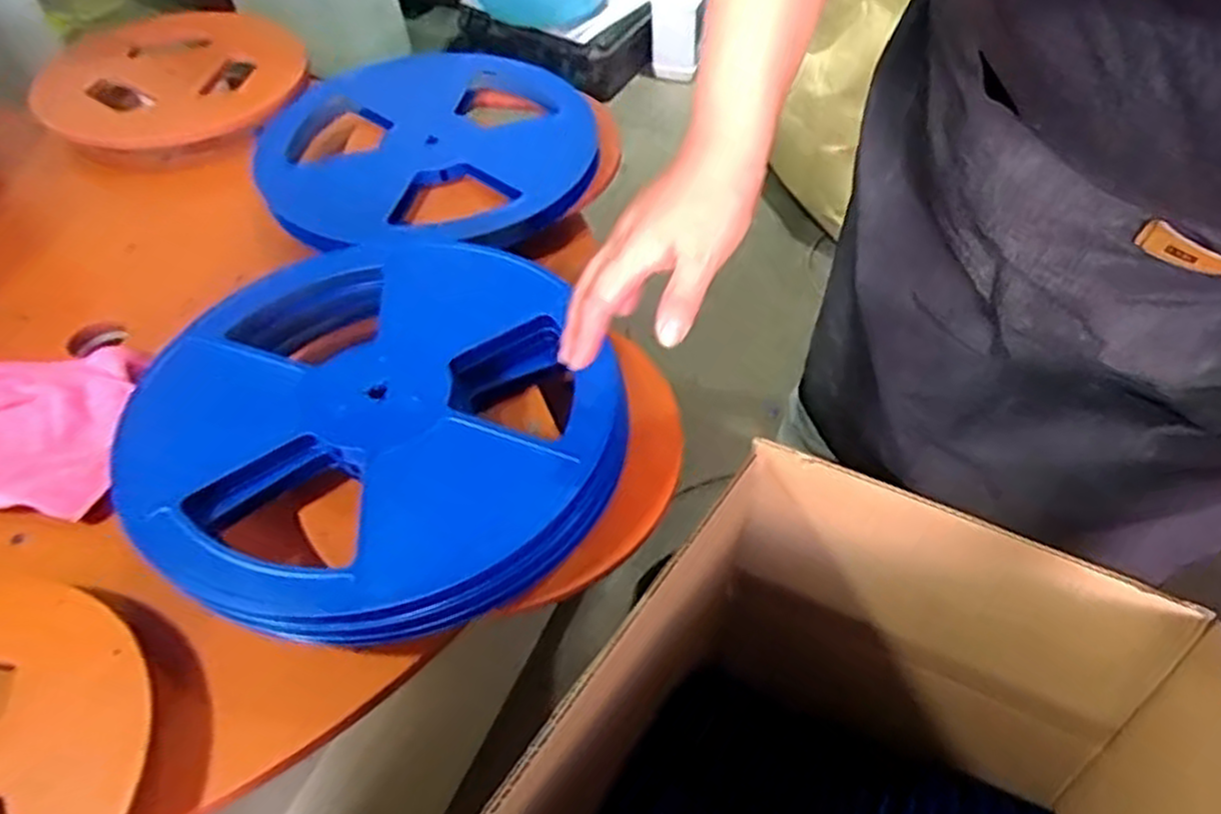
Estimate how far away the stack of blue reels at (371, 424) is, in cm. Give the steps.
Edges: (114, 442), (628, 442)
True size: about 36.9 cm
Size in the image = 628 - 114 = 514 px
Focal length: about 780 px
Depth = focal length * true size / size in the image = 780 * 36.9 / 514 = 56.0 cm
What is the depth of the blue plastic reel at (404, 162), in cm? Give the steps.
Edges: (254, 154), (598, 149)
True size: about 35.1 cm
Size in the image = sqrt((598 - 254)^2 + (154 - 149)^2) = 344 px
Depth = focal length * true size / size in the image = 780 * 35.1 / 344 = 79.6 cm
